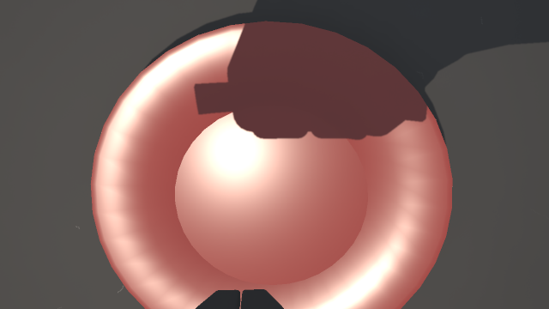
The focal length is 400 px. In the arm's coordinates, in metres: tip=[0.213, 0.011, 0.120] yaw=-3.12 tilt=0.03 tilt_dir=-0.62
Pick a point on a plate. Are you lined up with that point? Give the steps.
Plate: pixel (272, 173)
Spot straight below the gripper: (259, 179)
Gap right in the picture ≈ 0.007 m
Gap up in the picture ≈ 0.003 m
Picture right, in the arm's axes = (cos(yaw), sin(yaw)) = (cos(-3.12), sin(-3.12)) = (-1.000, -0.022)
Picture up, in the arm's axes = (-sin(yaw), cos(yaw)) = (0.022, -1.000)
Move = gap right × picture right + gap up × picture up = 0.007 × (-1.000, -0.022) + 0.003 × (0.022, -1.000) = (-0.007, -0.003) m
New position = tip + move = (0.213, 0.011) + (-0.007, -0.003) = (0.206, 0.008) m
Distance to move = √((-0.007)² + (-0.003)²) = 0.008 m
Lined up (within 0.02 m)? 0.008 < 0.02, so yes
